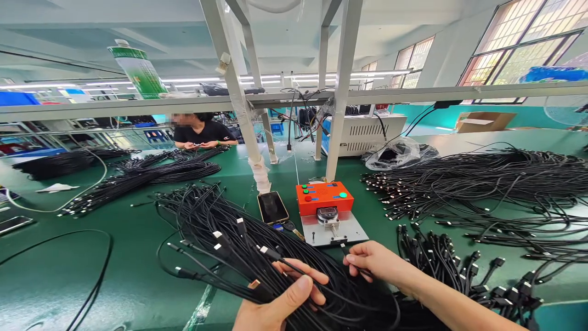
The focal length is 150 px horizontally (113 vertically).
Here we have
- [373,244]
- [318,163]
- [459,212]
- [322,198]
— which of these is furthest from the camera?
[318,163]

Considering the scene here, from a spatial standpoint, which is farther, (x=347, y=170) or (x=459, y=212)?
(x=347, y=170)

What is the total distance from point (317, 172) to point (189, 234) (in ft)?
2.366

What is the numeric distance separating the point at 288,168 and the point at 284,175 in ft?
0.238

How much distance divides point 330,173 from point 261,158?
283 millimetres

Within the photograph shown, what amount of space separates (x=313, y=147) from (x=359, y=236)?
90.2cm

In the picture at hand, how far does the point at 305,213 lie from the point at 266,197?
0.283m

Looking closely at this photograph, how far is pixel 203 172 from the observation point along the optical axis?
78.7 centimetres

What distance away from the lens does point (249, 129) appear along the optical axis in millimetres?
438

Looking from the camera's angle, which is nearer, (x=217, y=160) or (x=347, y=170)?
(x=347, y=170)

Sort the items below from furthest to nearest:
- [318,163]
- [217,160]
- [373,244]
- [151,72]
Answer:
[217,160]
[318,163]
[151,72]
[373,244]

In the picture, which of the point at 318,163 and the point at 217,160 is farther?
the point at 217,160

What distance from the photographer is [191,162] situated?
0.937 m

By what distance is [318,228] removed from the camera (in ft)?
1.297

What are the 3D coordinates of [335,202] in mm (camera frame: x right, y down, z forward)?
(102, 142, 419)

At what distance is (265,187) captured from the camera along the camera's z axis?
1.940 ft

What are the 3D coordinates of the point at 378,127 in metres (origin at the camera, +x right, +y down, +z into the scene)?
(0.420, -0.272, 0.783)

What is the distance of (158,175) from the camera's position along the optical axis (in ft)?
2.536

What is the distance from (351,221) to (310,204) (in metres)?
0.128

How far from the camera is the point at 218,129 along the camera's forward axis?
137.2 centimetres

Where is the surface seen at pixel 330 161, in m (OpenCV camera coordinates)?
(0.116, -0.022, 0.563)

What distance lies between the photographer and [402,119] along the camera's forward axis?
0.804 meters

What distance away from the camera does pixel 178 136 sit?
135.2 centimetres
